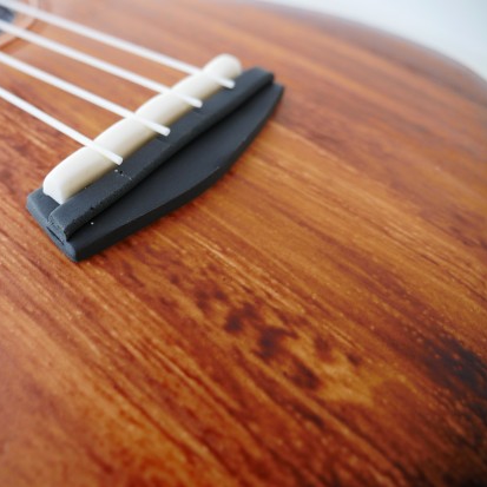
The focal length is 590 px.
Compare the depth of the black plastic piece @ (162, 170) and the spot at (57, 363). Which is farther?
The black plastic piece @ (162, 170)
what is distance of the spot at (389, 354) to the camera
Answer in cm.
About 12.4cm
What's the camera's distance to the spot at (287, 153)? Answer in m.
About 0.163m
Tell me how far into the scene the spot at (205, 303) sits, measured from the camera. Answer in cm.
About 13.0cm
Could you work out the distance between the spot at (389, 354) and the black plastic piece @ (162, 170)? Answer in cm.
About 6.8cm
